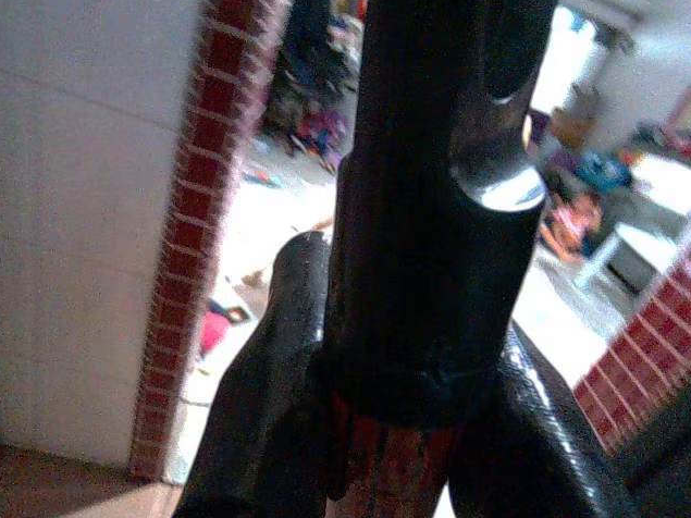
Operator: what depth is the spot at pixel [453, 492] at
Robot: Depth: 65 mm.
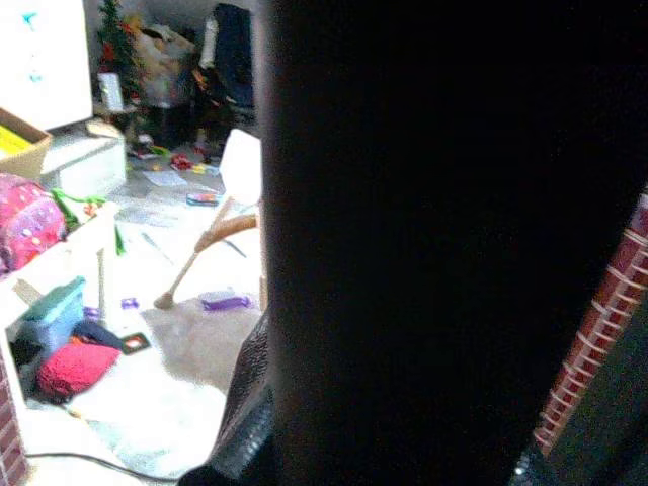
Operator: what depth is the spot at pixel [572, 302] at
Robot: Depth: 59 mm.
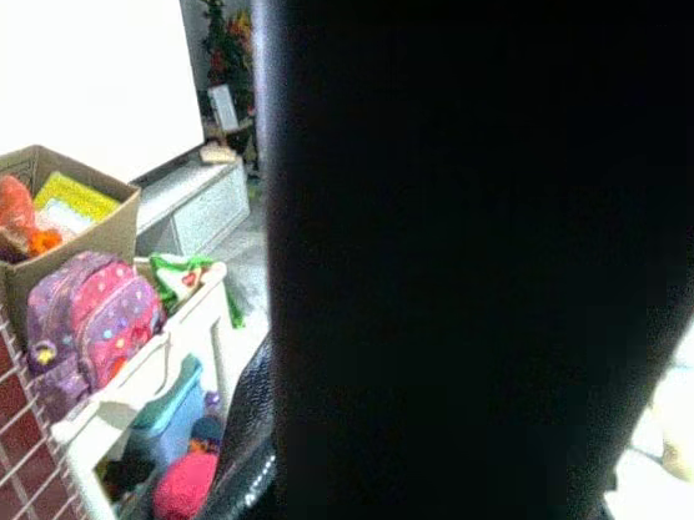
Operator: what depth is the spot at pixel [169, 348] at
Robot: Depth: 874 mm.
